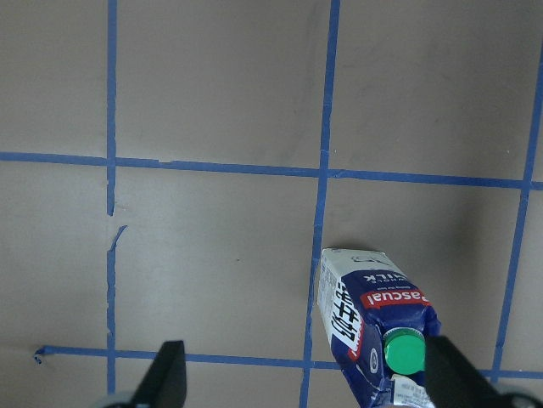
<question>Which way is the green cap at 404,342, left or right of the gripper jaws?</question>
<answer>Right for the green cap at 404,342.</answer>
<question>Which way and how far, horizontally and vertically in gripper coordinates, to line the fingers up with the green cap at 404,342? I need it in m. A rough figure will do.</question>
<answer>The gripper should go 0.08 meters right and 0.05 meters down.</answer>
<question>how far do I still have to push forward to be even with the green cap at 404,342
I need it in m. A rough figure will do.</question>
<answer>0.12 meters more.</answer>
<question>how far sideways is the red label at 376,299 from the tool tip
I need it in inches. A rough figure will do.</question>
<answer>Best guess: 3 inches right.</answer>
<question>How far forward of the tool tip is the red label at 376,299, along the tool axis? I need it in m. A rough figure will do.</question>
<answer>About 0.14 meters.</answer>
